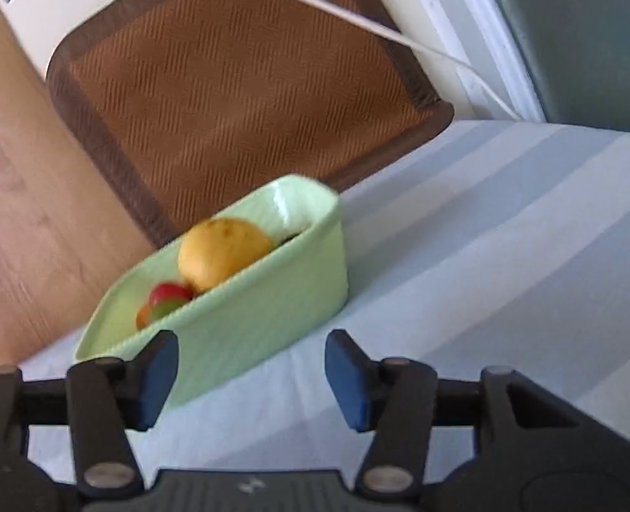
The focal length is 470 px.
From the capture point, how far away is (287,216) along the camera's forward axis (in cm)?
36.6

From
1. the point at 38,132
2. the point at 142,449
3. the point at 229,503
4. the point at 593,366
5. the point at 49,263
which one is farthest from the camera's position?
the point at 49,263

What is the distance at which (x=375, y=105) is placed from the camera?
53.8 centimetres

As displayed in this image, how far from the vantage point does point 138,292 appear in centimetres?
36.0

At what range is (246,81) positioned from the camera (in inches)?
19.55

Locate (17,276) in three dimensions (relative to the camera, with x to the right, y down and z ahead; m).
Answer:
(-0.382, 0.031, 0.524)

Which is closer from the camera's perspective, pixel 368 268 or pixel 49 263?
pixel 368 268

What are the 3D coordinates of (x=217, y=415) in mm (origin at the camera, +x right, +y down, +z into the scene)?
(-48, 81, 226)

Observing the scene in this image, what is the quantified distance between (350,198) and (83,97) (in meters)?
0.311

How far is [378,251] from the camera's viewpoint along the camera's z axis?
0.299m

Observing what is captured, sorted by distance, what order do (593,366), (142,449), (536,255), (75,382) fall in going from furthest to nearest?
1. (142,449)
2. (536,255)
3. (593,366)
4. (75,382)

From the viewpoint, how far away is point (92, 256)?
0.537 meters

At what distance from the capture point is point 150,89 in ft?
1.551

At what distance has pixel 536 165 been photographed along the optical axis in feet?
0.916

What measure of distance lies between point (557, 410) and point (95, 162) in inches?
20.59

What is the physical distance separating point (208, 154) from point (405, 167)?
22.4cm

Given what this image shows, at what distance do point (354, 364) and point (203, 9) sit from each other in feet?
1.552

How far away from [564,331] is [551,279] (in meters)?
0.035

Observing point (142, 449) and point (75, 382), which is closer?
point (75, 382)

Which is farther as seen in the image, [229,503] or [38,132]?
[38,132]

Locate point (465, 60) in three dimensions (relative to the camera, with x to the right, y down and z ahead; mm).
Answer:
(190, -233, 523)

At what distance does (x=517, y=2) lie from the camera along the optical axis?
1.298 ft

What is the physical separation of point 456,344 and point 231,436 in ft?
0.358
